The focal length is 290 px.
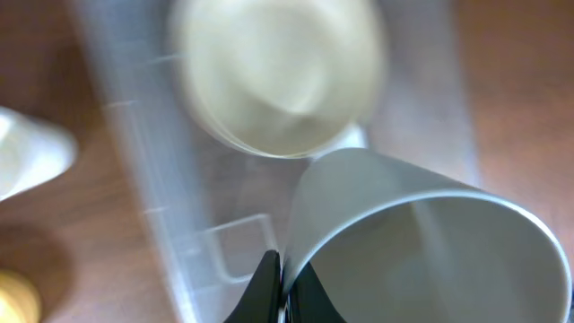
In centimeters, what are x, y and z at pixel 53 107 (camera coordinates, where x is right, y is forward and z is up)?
(-25.8, 31.7, 6.0)

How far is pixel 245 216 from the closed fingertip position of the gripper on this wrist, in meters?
0.28

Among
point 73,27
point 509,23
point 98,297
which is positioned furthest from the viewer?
point 509,23

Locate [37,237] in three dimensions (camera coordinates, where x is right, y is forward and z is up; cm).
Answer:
(-28.2, 32.4, -8.4)

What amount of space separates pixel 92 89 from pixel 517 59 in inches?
22.24

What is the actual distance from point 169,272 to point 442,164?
1.279ft

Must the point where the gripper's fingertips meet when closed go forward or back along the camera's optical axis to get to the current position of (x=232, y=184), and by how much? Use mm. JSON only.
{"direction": "forward", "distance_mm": 263}

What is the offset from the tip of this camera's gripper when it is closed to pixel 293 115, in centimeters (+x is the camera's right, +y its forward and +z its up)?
(0.8, 24.7, 8.9)

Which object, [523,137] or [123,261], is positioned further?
[523,137]

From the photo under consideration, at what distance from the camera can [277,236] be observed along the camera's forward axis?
14.72 inches

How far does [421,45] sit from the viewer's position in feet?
1.28

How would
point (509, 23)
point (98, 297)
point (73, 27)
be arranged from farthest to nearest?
point (509, 23)
point (98, 297)
point (73, 27)

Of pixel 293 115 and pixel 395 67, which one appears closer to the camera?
pixel 293 115

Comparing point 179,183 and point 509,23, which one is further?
point 509,23

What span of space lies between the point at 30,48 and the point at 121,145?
0.14m

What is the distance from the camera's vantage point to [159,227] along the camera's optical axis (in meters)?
0.35

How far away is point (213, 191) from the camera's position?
0.35 metres

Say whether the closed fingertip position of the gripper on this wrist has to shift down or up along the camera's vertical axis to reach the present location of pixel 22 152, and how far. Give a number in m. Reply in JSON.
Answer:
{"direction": "up", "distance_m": 0.043}

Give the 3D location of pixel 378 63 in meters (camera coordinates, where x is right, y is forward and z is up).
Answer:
(0.119, 0.380, 0.130)

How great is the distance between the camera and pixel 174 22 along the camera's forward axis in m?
0.33

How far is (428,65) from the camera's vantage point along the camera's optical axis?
39.4 centimetres

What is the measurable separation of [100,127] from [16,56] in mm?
109

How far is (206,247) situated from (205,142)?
5.08 inches

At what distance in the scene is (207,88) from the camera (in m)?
0.29

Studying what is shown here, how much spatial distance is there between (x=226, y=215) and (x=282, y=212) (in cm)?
7.1

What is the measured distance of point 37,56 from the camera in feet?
1.02

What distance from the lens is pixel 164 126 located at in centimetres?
33.9
